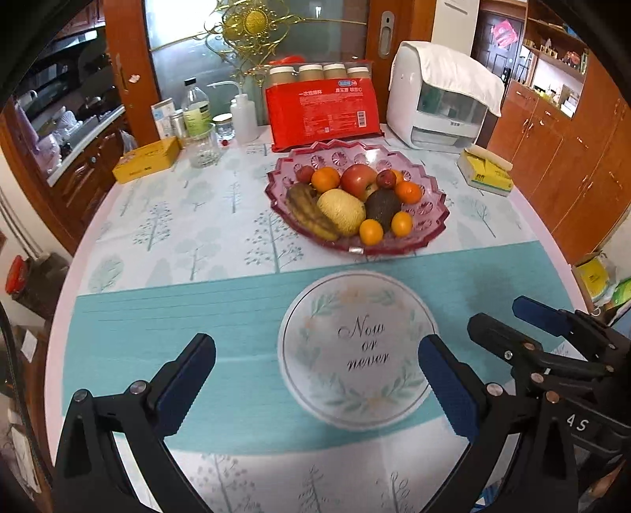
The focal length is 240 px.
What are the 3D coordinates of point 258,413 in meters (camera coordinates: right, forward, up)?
(-0.061, 0.226, -0.160)

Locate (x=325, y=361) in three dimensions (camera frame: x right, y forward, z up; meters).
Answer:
(0.013, 0.263, -0.107)

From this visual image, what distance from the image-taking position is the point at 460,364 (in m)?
0.078

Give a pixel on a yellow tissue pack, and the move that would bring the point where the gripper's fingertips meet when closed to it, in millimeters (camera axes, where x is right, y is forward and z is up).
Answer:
(487, 172), offset (408, 299, 258)

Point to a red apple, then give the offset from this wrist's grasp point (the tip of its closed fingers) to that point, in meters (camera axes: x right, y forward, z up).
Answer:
(359, 180), offset (0.073, 0.234, 0.174)

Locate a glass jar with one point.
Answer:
[202, 146]

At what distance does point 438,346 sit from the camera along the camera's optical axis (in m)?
0.092

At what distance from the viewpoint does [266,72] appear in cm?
38.8

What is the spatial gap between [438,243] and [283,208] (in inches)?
10.09

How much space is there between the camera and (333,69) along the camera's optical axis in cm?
42.5

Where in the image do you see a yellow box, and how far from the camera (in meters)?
[145,160], 0.456 meters

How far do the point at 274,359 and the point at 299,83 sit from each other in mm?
516

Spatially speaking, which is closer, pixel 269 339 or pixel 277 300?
pixel 269 339

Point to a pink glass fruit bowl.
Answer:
[430,233]

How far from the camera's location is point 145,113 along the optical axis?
0.480m

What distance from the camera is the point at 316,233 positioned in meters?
0.288

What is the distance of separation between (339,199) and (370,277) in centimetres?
11.4

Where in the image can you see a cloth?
(450,70)

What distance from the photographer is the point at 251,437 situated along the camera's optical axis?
210 millimetres

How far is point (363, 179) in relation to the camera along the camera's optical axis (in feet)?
1.194

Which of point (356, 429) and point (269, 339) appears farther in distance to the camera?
point (269, 339)

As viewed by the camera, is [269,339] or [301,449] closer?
[301,449]

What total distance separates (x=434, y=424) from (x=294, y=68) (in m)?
0.674
